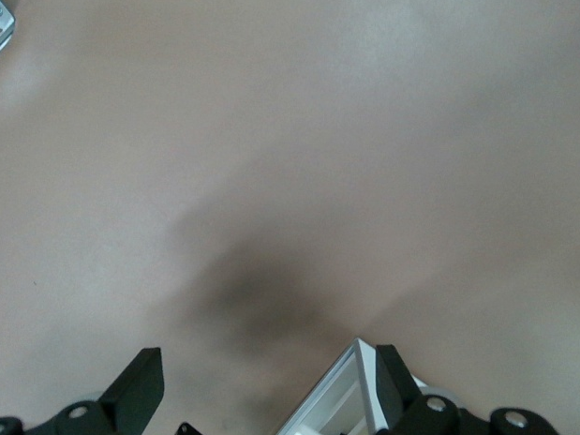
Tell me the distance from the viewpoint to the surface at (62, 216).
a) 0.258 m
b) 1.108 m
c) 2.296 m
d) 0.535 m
d)
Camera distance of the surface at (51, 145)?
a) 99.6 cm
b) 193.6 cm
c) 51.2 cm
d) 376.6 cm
c)
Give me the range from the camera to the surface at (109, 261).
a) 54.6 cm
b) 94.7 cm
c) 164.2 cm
a)
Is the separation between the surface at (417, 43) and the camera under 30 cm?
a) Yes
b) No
b)
